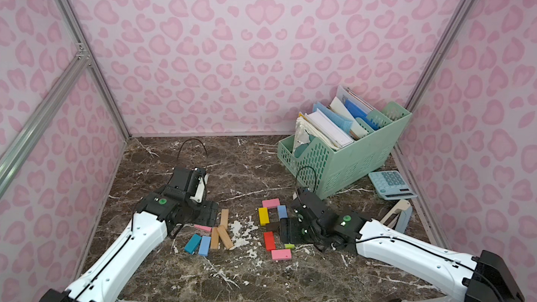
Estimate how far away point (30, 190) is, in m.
0.747
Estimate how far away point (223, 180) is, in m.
1.088
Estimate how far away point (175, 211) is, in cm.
56.7
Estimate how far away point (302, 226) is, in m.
0.709
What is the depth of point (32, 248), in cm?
75.8
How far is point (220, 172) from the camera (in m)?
1.113
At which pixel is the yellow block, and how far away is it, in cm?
(264, 219), 96.6 cm
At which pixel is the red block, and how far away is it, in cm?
(269, 237), 92.4 cm
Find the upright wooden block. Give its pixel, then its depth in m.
(225, 211), 0.986 m
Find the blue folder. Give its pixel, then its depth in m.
(356, 110), 0.998 m
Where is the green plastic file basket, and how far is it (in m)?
(329, 172), 0.876 m
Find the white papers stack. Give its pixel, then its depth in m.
(310, 124), 0.897 m
